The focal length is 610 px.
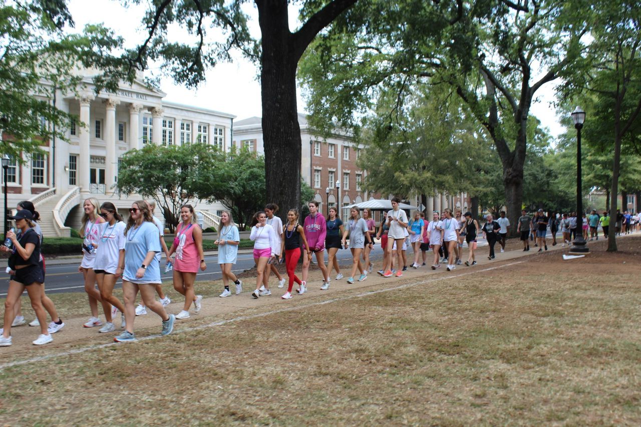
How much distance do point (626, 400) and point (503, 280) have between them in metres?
8.51

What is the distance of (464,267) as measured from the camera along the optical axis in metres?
17.1

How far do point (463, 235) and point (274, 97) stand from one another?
7.49 m

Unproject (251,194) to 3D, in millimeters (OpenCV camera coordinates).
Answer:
(-4530, -1210, 40062)

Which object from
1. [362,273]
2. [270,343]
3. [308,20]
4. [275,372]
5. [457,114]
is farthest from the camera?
[457,114]

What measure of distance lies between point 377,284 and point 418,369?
7.33 m

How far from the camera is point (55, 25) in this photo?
62.6 feet

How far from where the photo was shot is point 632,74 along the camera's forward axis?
799 inches

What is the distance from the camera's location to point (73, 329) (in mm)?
8133

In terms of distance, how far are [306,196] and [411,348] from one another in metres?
40.4

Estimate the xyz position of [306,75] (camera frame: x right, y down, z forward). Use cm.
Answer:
(-67, -646, 2867)

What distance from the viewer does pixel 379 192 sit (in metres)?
65.8

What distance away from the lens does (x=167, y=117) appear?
54094 millimetres

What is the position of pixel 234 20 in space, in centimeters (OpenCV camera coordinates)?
(-274, -615, 1958)

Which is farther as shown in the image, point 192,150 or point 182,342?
point 192,150

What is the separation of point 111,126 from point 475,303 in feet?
137

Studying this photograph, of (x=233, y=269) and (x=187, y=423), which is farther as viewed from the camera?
(x=233, y=269)

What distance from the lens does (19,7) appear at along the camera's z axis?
21.1 meters

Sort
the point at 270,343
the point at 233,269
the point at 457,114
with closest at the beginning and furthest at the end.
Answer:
the point at 270,343 → the point at 233,269 → the point at 457,114

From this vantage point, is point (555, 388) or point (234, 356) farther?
point (234, 356)

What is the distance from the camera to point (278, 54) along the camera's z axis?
52.7 feet

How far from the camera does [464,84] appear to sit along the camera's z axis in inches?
1049

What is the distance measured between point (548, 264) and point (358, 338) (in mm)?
11437
